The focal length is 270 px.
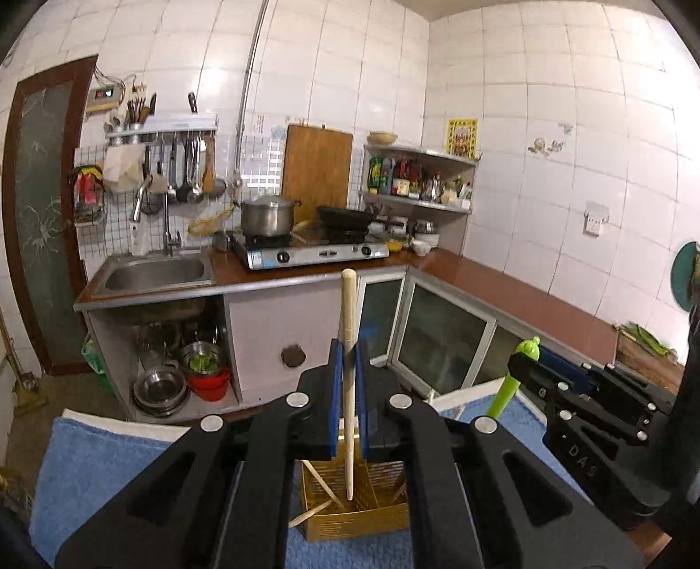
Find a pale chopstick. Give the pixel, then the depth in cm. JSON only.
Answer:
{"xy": [348, 334], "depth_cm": 11.6}

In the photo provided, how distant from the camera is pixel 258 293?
103.6 cm

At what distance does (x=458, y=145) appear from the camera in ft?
5.28

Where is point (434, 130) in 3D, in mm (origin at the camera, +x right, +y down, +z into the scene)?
(632, -1134, 1739)

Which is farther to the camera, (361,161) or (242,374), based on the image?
(361,161)

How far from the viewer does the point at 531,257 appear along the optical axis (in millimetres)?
1332

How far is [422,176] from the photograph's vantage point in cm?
171.2

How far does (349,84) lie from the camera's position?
1.40 metres

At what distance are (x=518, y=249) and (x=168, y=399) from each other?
1.99 m

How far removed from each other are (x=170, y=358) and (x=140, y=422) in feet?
1.22

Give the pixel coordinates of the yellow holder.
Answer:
(357, 522)

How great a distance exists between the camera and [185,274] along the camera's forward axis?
38.27 inches

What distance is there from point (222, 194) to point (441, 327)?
4.262 feet

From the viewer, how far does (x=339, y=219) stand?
1.32 m

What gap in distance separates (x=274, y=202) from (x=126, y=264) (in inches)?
30.45

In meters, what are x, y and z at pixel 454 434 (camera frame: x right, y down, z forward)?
(0.031, 0.045, 0.068)

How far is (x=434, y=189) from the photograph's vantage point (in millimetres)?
1542

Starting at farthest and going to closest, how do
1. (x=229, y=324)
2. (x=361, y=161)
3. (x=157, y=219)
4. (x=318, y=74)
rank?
(x=361, y=161) → (x=318, y=74) → (x=157, y=219) → (x=229, y=324)

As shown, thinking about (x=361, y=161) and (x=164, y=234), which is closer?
(x=164, y=234)

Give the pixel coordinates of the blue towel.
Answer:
(95, 468)
